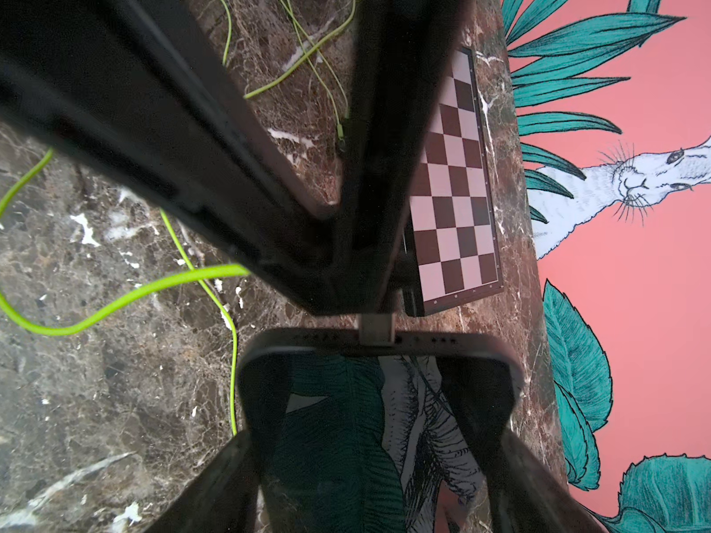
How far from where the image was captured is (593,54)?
1.338 feet

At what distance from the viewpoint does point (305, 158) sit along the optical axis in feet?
0.862

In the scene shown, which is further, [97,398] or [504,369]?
[97,398]

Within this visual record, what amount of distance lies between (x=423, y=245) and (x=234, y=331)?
7.14 inches

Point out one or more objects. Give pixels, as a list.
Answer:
- phone (338, 415)
- plug (376, 329)

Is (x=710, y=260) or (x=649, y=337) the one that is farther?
(x=649, y=337)

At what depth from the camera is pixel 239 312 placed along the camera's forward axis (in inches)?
8.81

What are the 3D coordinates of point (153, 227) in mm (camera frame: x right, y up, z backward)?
(-130, 23, -200)

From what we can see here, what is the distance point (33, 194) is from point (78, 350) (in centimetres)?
8.4

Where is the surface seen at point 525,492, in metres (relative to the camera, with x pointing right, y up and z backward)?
(0.038, -0.047, -0.063)

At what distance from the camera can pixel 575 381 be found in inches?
18.84

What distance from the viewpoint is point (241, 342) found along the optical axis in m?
0.222

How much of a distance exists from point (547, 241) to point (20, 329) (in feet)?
1.965

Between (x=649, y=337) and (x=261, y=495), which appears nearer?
(x=261, y=495)

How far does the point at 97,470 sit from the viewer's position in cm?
17.6

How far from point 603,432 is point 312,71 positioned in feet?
2.053

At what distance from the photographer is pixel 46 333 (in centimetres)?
17.0

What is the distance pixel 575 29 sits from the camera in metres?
0.420
